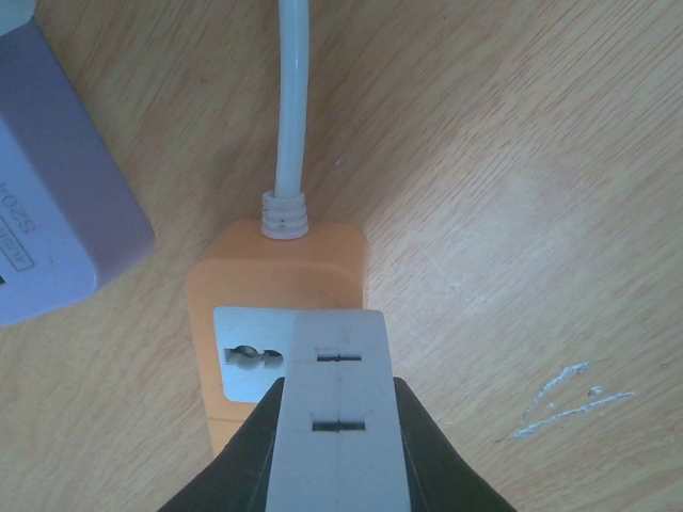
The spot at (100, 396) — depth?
17.7 cm
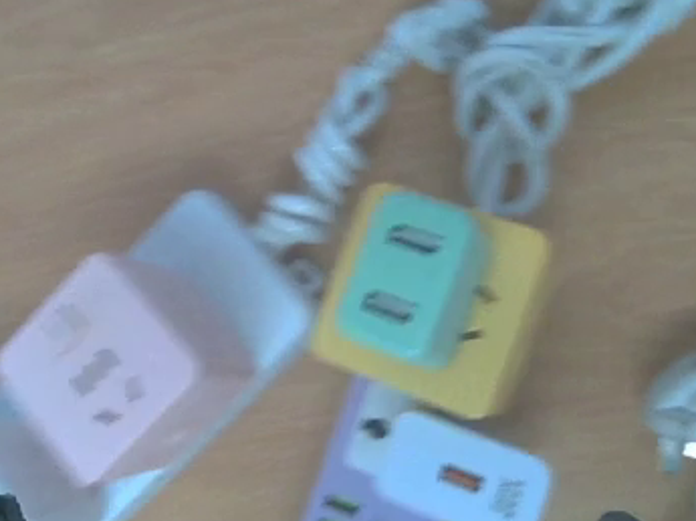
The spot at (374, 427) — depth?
30.0 cm
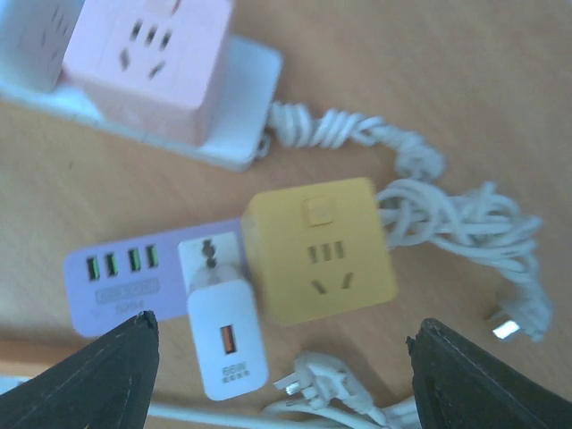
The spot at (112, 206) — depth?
22.3 cm
